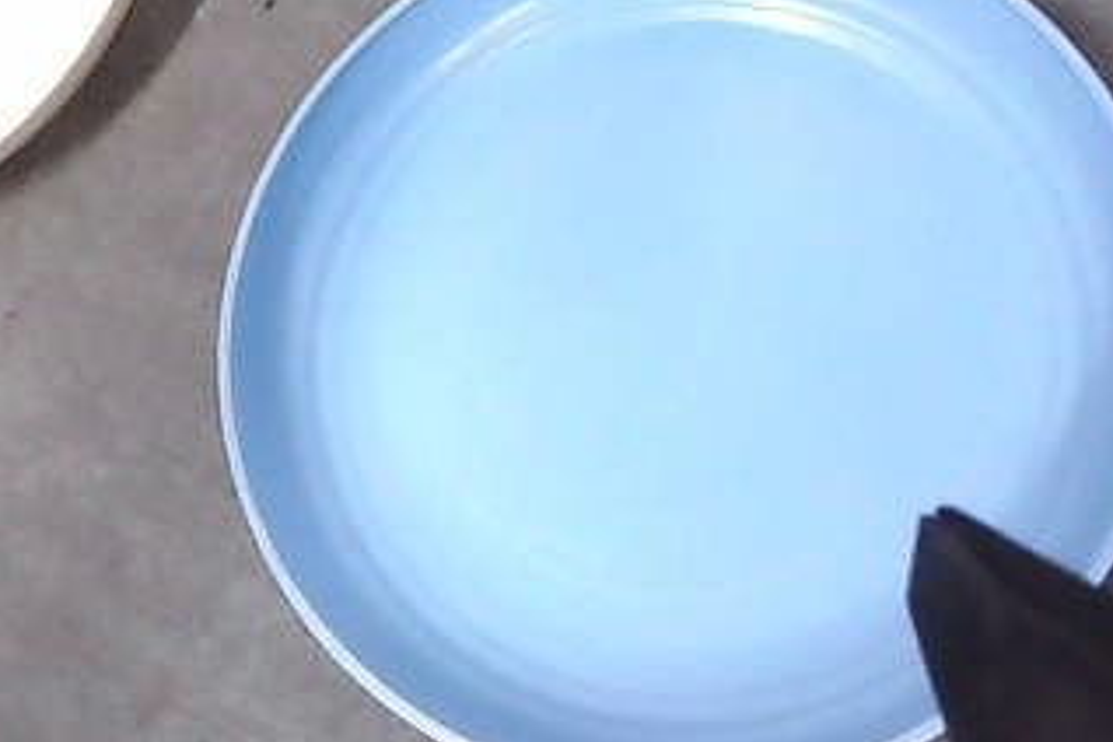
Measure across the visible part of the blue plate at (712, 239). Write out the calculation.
True span ≈ 19.7 cm
Edge pixels: (348, 666), (1041, 14)
Span in the image = √((1041 - 348)² + (666 - 14)²) = 952 px
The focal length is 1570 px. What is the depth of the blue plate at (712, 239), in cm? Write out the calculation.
Depth = focal length · true span / span in the image = 1570 · 19.7 / 952 = 32.5 cm
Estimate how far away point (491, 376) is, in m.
0.36
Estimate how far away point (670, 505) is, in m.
0.34
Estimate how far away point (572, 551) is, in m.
0.34
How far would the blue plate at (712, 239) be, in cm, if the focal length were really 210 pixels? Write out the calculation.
Depth = focal length · true span / span in the image = 210 · 19.7 / 952 = 4.3 cm
